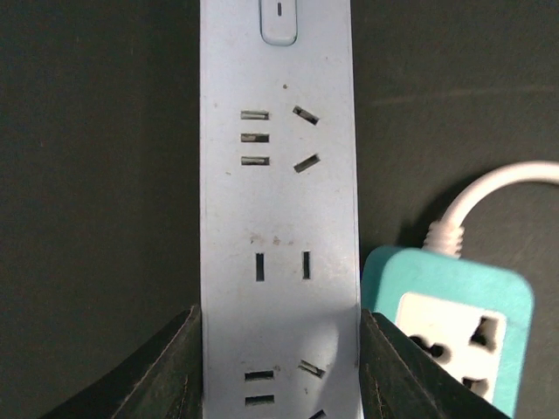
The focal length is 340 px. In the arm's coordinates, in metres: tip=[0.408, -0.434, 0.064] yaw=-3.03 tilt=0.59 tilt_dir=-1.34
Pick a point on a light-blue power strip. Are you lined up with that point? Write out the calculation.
Light-blue power strip: pixel (279, 218)
Spot straight below the gripper: (282, 330)
Offset right in the image ≈ 0.000 m
Offset up in the image ≈ 0.031 m
Image right, in the arm's axes = (cos(yaw), sin(yaw)) = (cos(-3.03), sin(-3.03)) = (-0.994, -0.111)
Image up, in the arm's axes = (-sin(yaw), cos(yaw)) = (0.111, -0.994)
Move = offset right * image right + offset up * image up = 0.000 * (-0.994, -0.111) + 0.031 * (0.111, -0.994) = (0.003, -0.031) m
New position = tip + move = (0.408, -0.434) + (0.003, -0.031) = (0.411, -0.465) m
Length of the move = sqrt(0.003^2 + (-0.031)^2) = 0.031 m
Lined up (within 0.02 m)? 0.031 >= 0.02, so no
